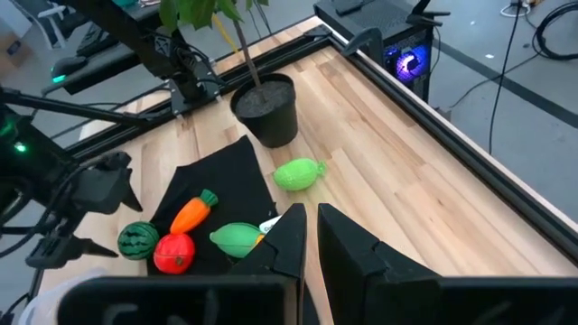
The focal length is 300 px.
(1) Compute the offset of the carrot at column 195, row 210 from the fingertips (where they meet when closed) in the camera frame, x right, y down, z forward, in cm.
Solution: (-15.6, 5.5, 36.9)
